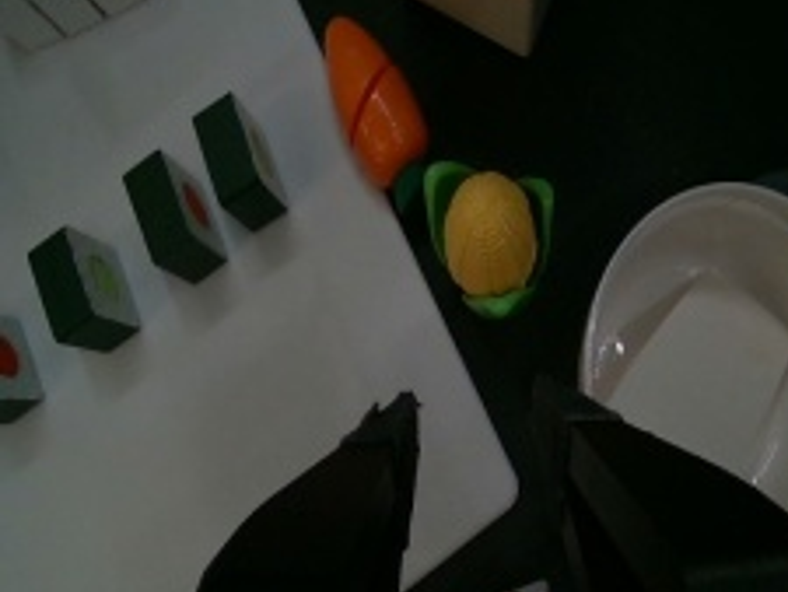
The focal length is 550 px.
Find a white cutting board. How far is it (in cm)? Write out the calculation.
Position in the image: (138, 464)
Edge pixels: (33, 346), (453, 346)
Size in the image = 453 - 33 = 420 px
Physical size ≈ 24.3 cm
Distance from the camera = focal length × physical size / size in the image = 550 × 24.3 / 420 = 31.8 cm
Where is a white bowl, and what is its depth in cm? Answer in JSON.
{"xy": [786, 387], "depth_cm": 26.9}
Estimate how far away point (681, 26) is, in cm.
31.0
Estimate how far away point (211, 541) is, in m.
0.296
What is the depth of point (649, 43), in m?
0.311
